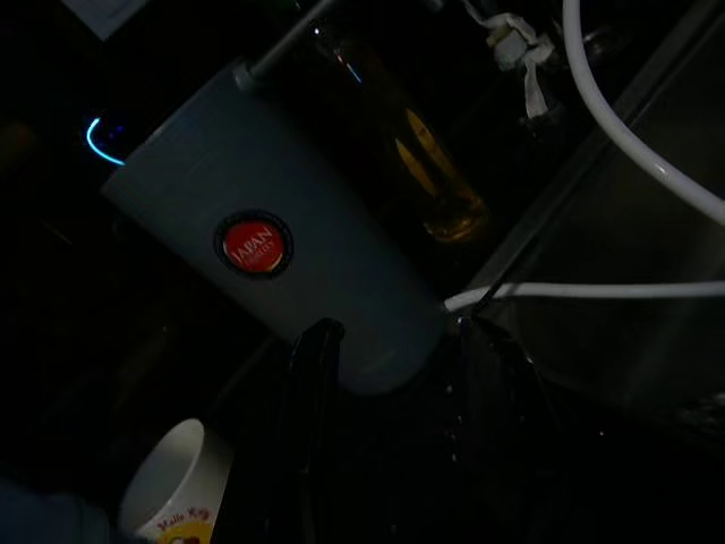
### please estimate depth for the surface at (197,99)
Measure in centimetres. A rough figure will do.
It's 23 centimetres away.

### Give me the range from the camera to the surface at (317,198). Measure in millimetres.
It's roughly 276 millimetres from the lens.

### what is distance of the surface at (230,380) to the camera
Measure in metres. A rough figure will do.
Around 0.45 metres.

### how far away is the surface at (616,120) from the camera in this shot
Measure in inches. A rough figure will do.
10 inches or so.

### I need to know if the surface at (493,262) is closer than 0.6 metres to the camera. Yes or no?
Yes.

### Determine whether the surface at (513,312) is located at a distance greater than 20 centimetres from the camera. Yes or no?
Yes.

